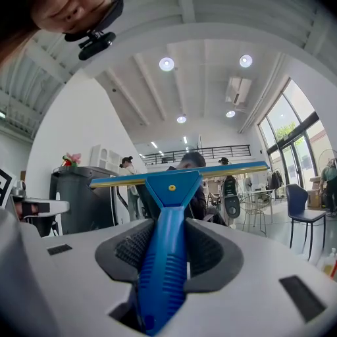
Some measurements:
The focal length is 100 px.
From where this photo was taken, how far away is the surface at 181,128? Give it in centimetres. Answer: 653.5 cm
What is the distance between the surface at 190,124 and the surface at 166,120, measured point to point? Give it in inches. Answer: 67.5 in
